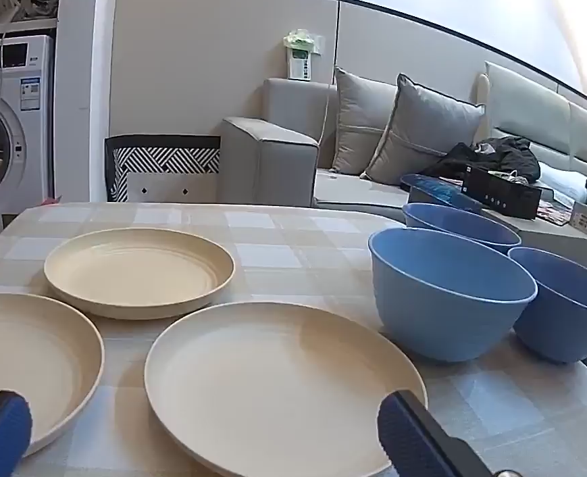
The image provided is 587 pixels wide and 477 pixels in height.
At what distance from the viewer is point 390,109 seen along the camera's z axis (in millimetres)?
1710

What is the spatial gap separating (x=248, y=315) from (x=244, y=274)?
0.426 feet

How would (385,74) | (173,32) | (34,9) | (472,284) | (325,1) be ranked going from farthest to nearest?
(385,74)
(325,1)
(173,32)
(34,9)
(472,284)

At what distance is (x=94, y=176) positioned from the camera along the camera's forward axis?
4.580 ft

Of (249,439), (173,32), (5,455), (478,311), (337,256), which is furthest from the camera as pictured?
(173,32)

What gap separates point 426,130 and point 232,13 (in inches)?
39.12

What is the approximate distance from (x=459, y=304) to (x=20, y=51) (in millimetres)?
1373

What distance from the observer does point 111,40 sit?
1.55 meters

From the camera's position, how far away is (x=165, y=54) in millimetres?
1671

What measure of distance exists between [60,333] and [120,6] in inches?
69.80

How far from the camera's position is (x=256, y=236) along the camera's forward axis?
0.60m

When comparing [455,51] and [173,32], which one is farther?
[455,51]

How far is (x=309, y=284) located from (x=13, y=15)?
4.839 feet

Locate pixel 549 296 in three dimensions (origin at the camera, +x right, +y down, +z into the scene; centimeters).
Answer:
(24.8, 4.7, 33.8)

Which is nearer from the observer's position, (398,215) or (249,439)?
(249,439)

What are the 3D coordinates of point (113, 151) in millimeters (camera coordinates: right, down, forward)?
(-783, -400, 1686)

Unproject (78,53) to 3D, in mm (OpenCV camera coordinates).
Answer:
(-662, -625, 1118)

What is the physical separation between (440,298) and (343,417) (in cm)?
11.0

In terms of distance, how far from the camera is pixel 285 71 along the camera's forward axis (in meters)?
1.85

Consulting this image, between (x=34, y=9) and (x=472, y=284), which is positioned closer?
(x=472, y=284)

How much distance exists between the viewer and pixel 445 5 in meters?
1.99

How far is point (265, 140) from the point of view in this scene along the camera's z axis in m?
1.17

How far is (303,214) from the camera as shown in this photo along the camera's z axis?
74.6 cm
